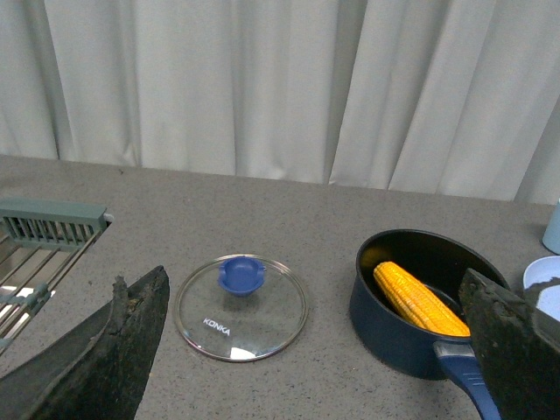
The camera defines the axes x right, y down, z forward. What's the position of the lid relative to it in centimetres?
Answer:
(-4.9, 11.7, 44.7)
